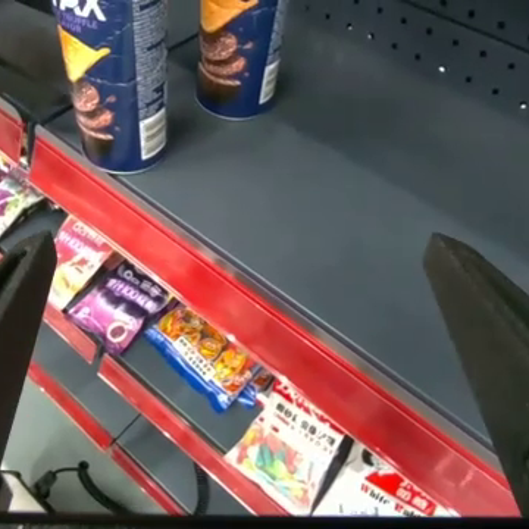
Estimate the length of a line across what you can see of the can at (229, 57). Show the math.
Actual size ≈ 5.9 cm
Edges: (201, 56), (280, 60)
Size in pixels = √((280 − 201)² + (60 − 56)²) = 79 px
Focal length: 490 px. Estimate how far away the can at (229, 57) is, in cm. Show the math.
Depth = focal length × actual size / size in pixels = 490 × 5.9 / 79 = 36.6 cm
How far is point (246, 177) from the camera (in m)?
0.356
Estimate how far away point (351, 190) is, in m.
0.353
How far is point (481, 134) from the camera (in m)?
0.398
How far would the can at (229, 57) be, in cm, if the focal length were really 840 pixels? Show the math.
Depth = focal length × actual size / size in pixels = 840 × 5.9 / 79 = 62.7 cm
